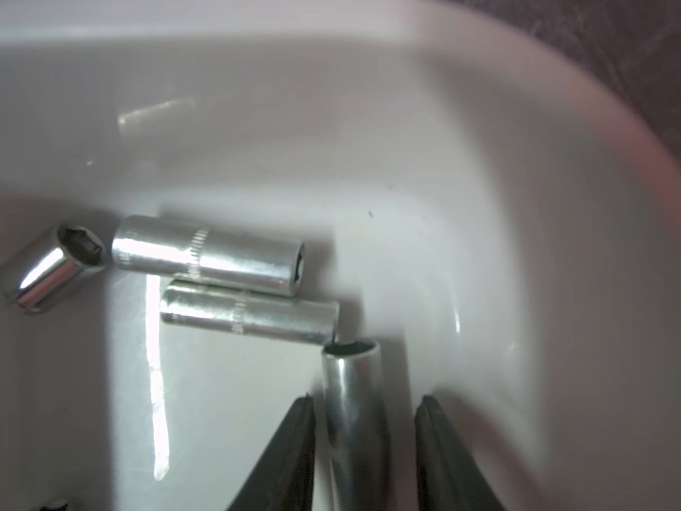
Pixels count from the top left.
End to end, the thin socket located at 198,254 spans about 5.1 cm.
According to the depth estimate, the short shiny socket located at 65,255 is 8.7 cm from the camera.
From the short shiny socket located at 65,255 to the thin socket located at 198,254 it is 3.4 cm.
